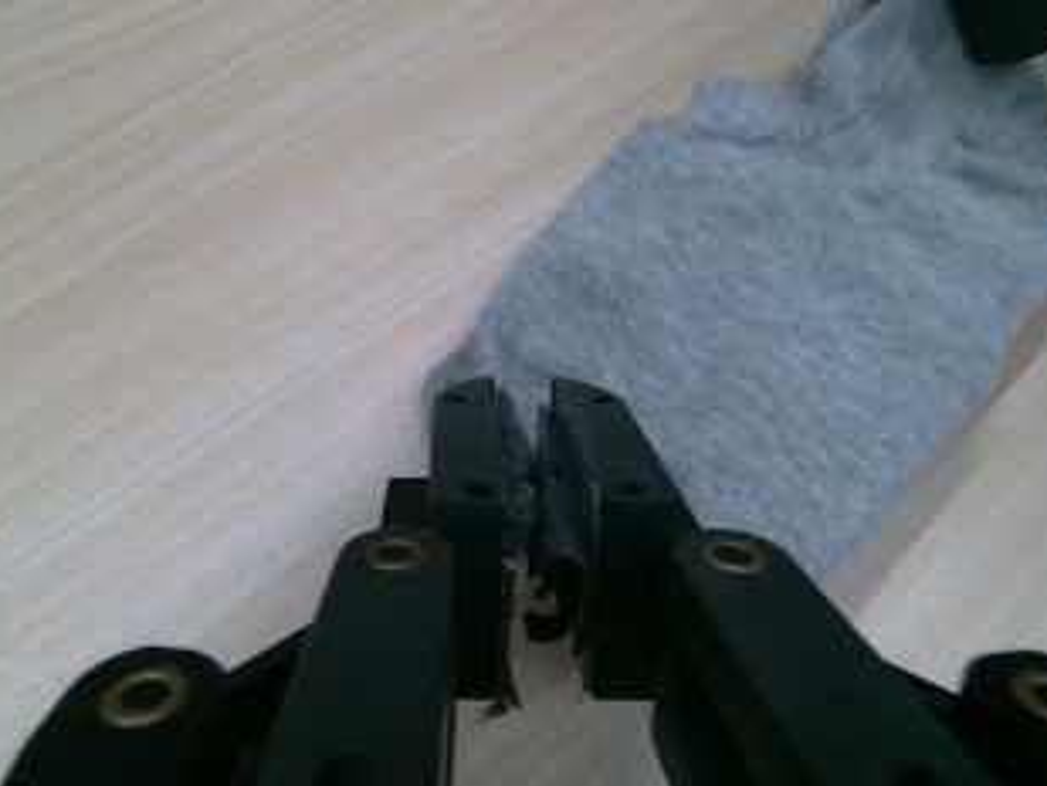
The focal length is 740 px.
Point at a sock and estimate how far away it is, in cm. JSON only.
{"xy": [791, 269], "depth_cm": 13.6}
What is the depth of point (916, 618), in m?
0.12
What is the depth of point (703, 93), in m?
0.18
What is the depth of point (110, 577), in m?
0.13
